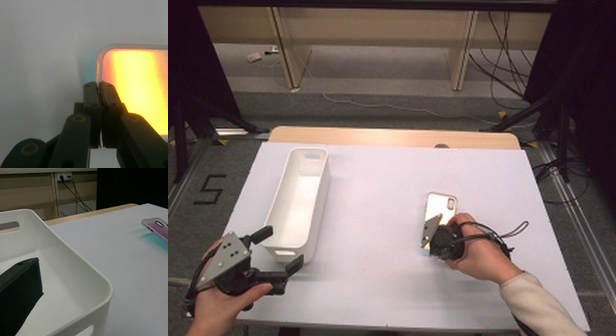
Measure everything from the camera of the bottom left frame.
Q: Would you say the phone case at column 167, row 232 lies more than 61 centimetres from where the camera is?
A: No
Q: Next: the spot at column 73, row 236 or the spot at column 40, row 190, which is closer to the camera?
A: The spot at column 73, row 236
Q: Is the spot at column 75, row 176 in front of the spot at column 42, row 303, as seen from the camera?
A: No
Q: Given the spot at column 16, row 286 and the spot at column 50, row 320, return the one farther from the camera.
A: The spot at column 50, row 320
